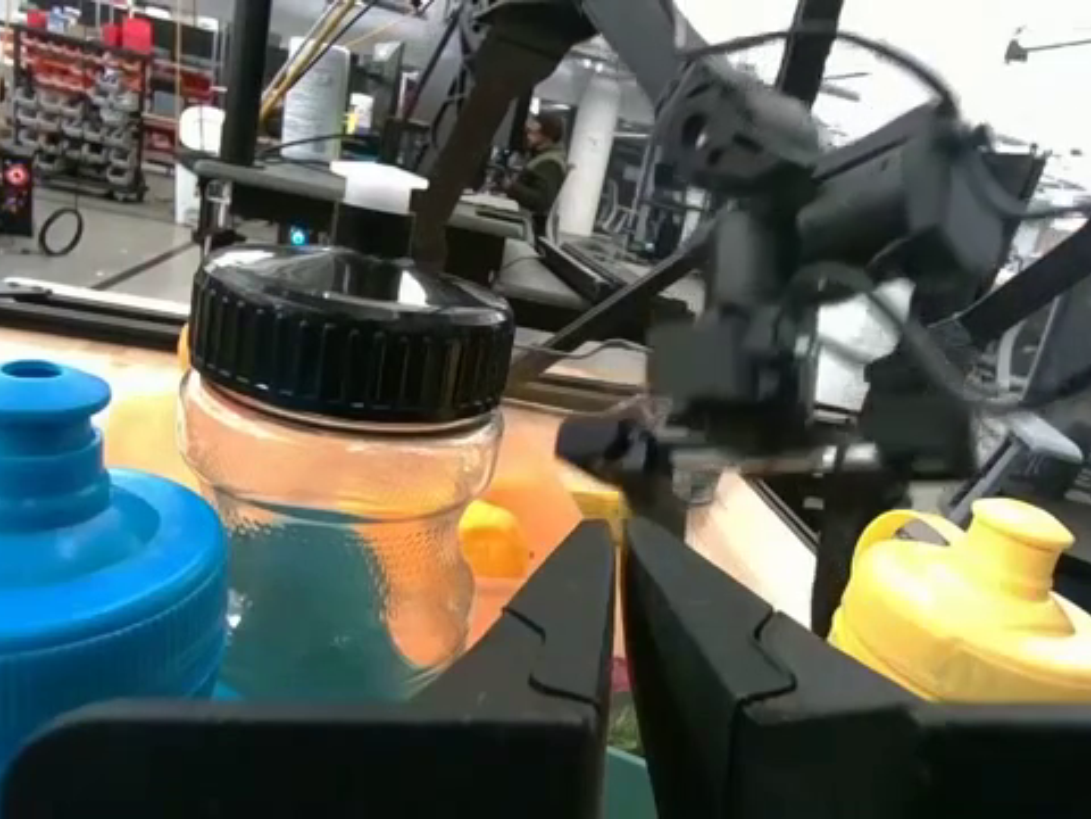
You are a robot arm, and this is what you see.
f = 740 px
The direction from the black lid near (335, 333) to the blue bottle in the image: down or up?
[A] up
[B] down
[B] down
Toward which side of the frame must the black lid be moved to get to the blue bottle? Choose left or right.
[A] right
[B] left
[B] left
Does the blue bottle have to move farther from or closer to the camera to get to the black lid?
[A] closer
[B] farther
[B] farther
